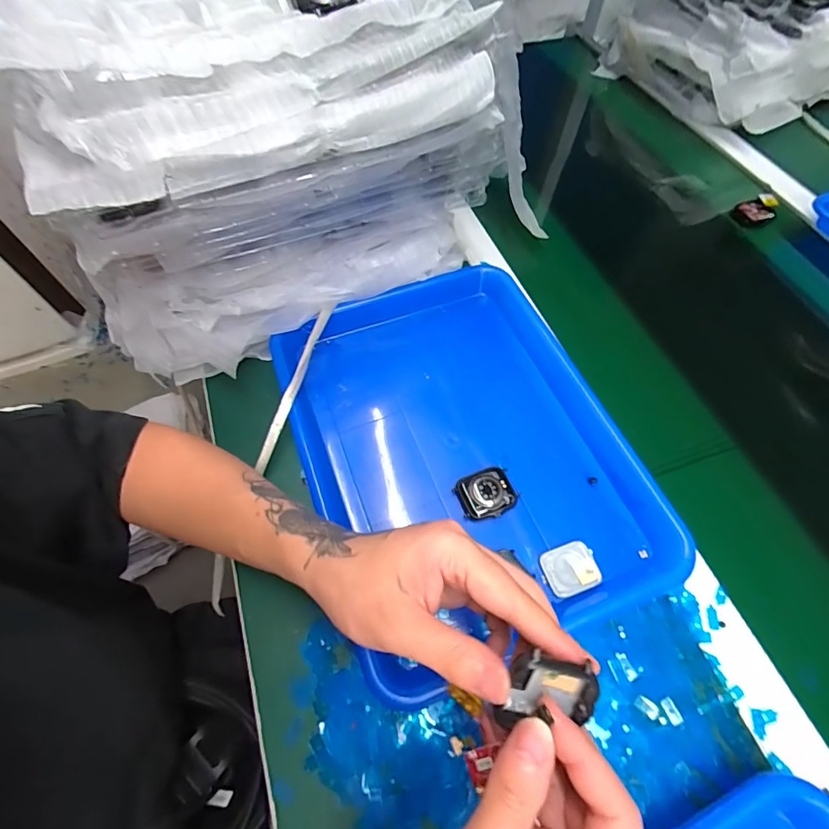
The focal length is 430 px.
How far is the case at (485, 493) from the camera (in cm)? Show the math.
Edges: (461, 506), (510, 482)
Physical size ≈ 4.4 cm
Size in the image = √((510 − 461)² + (506 − 482)²) = 55 px
Depth = focal length × physical size / size in the image = 430 × 4.4 / 55 = 34.4 cm
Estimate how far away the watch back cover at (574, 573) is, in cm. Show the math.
Edges: (546, 580), (595, 559)
Physical size ≈ 4.0 cm
Size in the image = √((595 − 546)² + (580 − 559)²) = 53 px
Depth = focal length × physical size / size in the image = 430 × 4.0 / 53 = 32.5 cm
